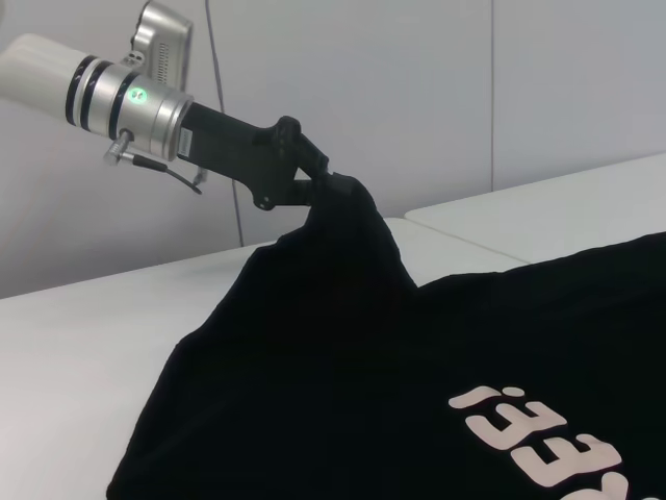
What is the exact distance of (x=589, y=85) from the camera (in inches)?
37.94

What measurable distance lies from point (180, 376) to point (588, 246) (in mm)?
438

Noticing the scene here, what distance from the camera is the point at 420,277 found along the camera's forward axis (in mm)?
616

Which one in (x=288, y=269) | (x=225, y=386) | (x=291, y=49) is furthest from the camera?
(x=291, y=49)

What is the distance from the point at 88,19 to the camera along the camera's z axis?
0.687m

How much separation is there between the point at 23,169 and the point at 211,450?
0.480 metres

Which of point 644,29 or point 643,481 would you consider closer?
point 643,481

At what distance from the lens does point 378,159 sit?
34.16 inches

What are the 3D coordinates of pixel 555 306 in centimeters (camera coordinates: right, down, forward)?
(17.6, 4.5, 51.7)

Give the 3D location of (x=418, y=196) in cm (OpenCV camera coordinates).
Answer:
(11.5, -7.9, 91.0)

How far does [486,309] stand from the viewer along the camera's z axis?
1.702 feet

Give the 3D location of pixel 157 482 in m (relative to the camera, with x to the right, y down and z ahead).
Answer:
(-0.097, 0.123, 0.339)

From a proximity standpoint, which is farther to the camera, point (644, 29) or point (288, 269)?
point (644, 29)

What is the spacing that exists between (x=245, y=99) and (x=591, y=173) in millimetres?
550

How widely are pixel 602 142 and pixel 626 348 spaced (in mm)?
644

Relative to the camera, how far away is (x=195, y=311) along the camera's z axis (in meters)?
0.586

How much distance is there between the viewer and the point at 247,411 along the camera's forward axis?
0.404 metres

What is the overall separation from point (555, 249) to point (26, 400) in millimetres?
506

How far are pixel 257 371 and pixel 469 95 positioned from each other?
587 mm

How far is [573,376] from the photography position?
1.373 ft

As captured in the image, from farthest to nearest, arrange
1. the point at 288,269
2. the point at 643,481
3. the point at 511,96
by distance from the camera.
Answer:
the point at 511,96, the point at 288,269, the point at 643,481

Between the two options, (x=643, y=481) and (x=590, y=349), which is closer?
(x=643, y=481)

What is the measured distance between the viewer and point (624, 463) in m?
0.333
